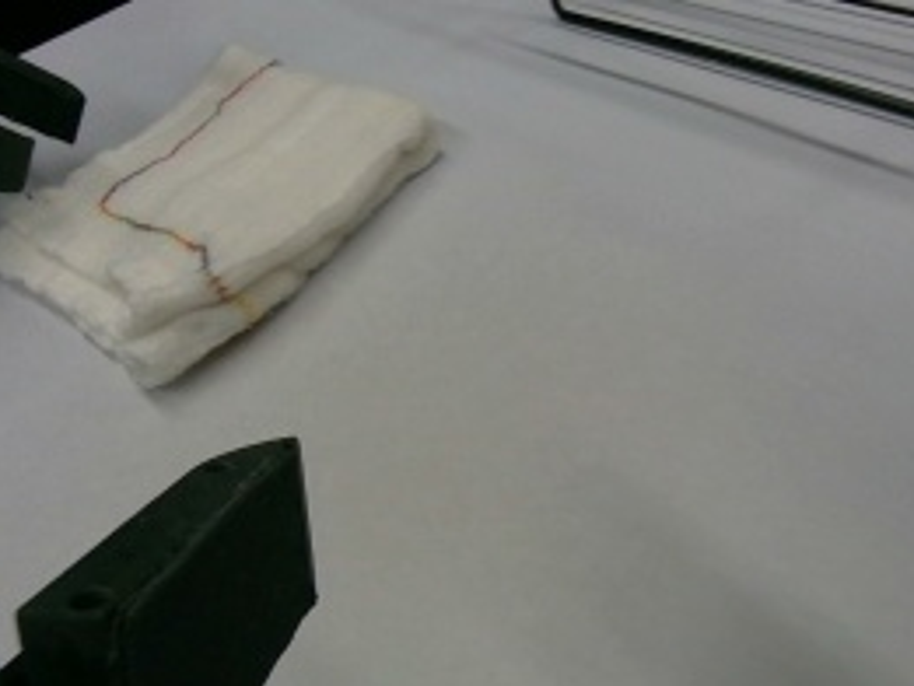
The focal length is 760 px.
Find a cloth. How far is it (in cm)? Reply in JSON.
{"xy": [180, 236], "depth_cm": 25.0}
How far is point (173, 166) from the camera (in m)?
0.29
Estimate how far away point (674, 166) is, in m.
0.25
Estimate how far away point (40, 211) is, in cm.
30.3
